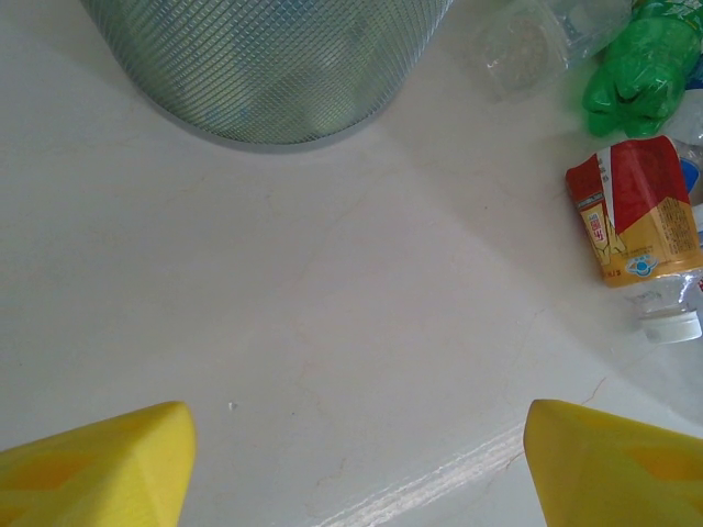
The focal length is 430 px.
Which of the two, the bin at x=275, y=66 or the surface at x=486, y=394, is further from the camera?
surface at x=486, y=394
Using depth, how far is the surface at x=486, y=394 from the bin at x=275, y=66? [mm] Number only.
229
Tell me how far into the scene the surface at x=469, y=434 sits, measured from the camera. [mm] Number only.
272
